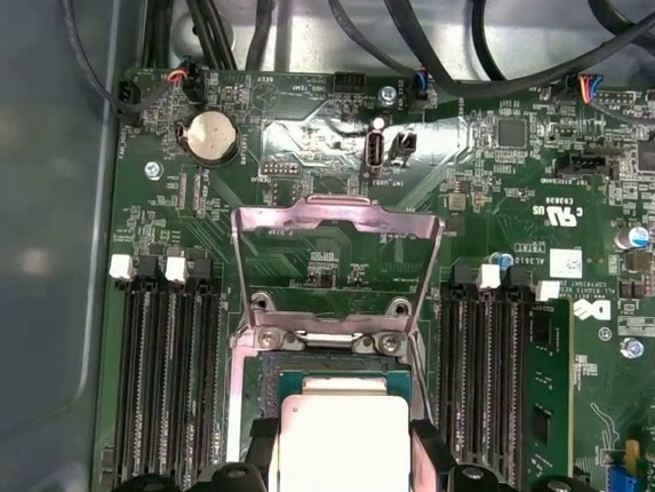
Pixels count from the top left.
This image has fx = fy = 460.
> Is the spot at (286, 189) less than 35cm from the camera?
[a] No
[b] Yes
b
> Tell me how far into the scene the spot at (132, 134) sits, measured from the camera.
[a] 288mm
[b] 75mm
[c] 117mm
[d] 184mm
d
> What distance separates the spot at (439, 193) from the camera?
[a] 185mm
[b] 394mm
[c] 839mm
a
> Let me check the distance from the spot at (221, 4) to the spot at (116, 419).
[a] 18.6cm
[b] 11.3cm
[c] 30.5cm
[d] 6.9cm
a
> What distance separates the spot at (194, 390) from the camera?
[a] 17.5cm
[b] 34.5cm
a
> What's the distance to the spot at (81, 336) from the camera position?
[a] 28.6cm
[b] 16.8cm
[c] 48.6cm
b
